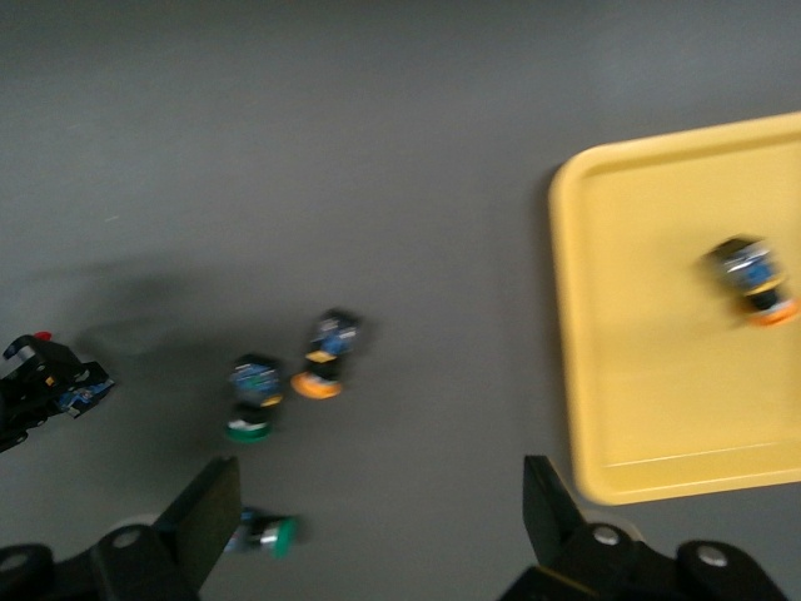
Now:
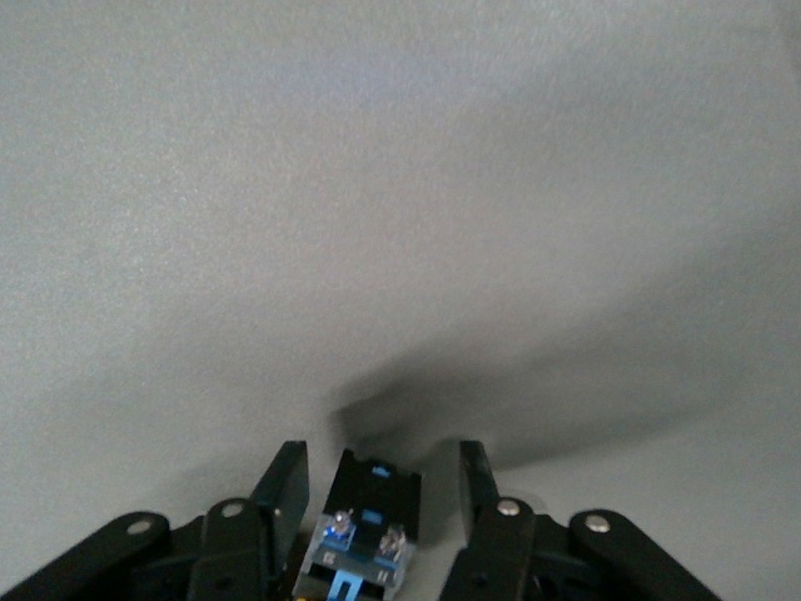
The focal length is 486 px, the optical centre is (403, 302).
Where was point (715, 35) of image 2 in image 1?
[467, 249]
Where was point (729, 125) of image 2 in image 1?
[466, 276]
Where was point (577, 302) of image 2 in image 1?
[408, 314]
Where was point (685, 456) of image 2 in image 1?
[430, 379]
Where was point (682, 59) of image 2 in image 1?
[457, 252]
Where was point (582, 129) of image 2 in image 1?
[424, 261]
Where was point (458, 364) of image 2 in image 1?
[364, 322]
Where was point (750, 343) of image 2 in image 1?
[458, 345]
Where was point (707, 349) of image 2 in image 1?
[445, 343]
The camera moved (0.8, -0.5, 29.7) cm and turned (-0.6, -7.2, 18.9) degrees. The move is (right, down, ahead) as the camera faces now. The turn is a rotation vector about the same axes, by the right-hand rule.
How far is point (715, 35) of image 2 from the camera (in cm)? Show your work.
In image 1: (467, 249)
Lens distortion: small
Without the rotation = (467, 249) rotated by (0.6, 7.2, -18.9) degrees = (507, 214)
Disparity in x = 507 − 715 = -208 px
Pixels from centre = 507 − 403 = 104 px
Depth = (focal length × move right − pixels from centre × move ahead) ÷ disparity = (486 × 0.8 − 104 × 29.7) ÷ (-208) = (388.8 − 3088.8) ÷ (-208) = -2700 ÷ (-208) = 13.0 cm
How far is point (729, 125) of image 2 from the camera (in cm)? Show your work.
In image 1: (466, 276)
Lens distortion: small
Without the rotation = (466, 276) rotated by (0.6, 7.2, -18.9) degrees = (515, 241)
Disparity in x = 515 − 729 = -214 px
Pixels from centre = 515 − 403 = 112 px
Depth = (focal length × move right − pixels from centre × move ahead) ÷ disparity = (486 × 0.8 − 112 × 29.7) ÷ (-214) = (388.8 − 3326.4) ÷ (-214) = -2937.6 ÷ (-214) = 13.7 cm
